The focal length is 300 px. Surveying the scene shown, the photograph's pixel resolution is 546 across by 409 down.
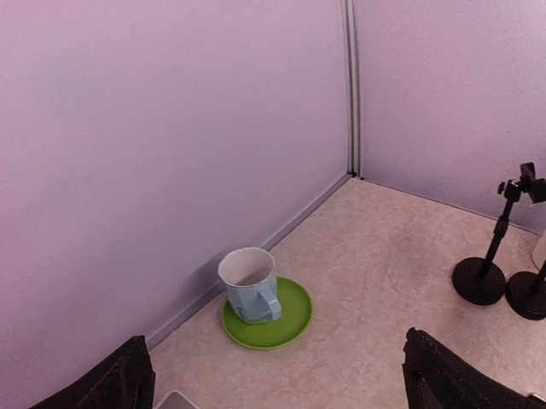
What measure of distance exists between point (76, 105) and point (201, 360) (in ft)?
1.32

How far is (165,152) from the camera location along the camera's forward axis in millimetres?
410

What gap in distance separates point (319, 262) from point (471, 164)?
1.553 ft

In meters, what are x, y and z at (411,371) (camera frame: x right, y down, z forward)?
(0.047, 0.057, 0.085)

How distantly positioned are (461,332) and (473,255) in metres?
0.20

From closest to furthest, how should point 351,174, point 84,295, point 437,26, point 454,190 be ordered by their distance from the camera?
1. point 84,295
2. point 437,26
3. point 454,190
4. point 351,174

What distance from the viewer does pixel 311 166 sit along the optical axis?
722mm

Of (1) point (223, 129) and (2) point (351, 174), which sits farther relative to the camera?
(2) point (351, 174)

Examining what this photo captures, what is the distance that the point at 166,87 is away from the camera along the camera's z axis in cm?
37.8

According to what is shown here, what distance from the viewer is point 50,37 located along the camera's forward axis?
0.773 feet

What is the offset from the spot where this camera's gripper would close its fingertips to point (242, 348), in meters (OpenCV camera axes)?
(-0.050, 0.175, 0.340)

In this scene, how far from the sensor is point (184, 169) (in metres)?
0.45

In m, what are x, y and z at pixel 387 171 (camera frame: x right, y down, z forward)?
(0.333, -0.097, 0.839)

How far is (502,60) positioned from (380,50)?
31.3 centimetres

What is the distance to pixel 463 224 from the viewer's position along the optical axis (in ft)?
2.00

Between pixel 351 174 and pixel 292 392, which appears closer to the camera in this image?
pixel 292 392

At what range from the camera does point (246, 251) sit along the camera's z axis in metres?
0.46

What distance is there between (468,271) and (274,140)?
1.500 feet

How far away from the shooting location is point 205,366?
411 mm

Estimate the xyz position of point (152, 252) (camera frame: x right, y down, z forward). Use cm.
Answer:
(-18.8, 7.4, 43.7)

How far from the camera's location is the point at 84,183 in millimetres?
326

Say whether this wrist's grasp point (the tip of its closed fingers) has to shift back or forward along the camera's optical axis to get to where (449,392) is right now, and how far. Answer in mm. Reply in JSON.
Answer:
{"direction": "back", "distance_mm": 32}

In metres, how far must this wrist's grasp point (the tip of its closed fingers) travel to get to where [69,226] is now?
0.35

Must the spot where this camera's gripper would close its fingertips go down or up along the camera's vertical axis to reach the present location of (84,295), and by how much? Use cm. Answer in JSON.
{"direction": "down", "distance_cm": 7.8}

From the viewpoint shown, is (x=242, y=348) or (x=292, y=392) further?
(x=242, y=348)

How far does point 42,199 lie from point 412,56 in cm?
78.6

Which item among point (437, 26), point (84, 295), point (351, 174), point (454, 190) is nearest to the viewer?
point (84, 295)
